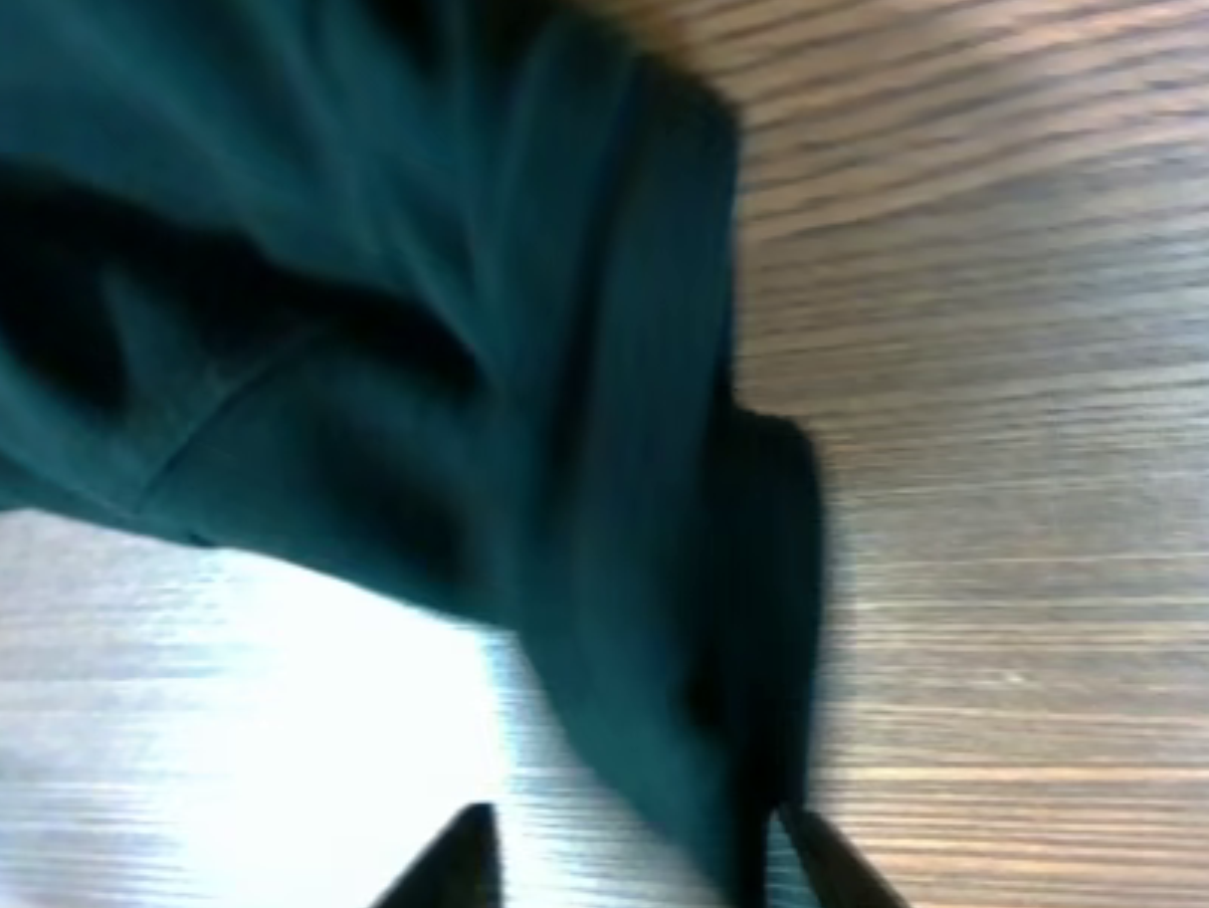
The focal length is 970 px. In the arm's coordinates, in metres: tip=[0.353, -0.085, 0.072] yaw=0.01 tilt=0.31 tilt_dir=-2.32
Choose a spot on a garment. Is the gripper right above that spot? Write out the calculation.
Garment: pixel (225, 246)
Where the gripper would land: (765, 417)
Error right in the picture ≈ -0.093 m
Error up in the picture ≈ 0.020 m
Picture right, in the arm's axes = (cos(yaw), sin(yaw)) = (cos(0.01), sin(0.01)) = (1.000, 0.010)
Picture up, in the arm's axes = (-sin(yaw), cos(yaw)) = (-0.010, 1.000)
Move = error right × picture right + error up × picture up = -0.093 × (1.000, 0.010) + 0.020 × (-0.010, 1.000) = (-0.093, 0.019) m
Target = tip + move = (0.353, -0.085) + (-0.093, 0.019) = (0.260, -0.066) m
Length of the move = √((-0.093)² + 0.019²) = 0.095 m
Lined up (within 0.02 m)? 0.095 ≥ 0.02, so no
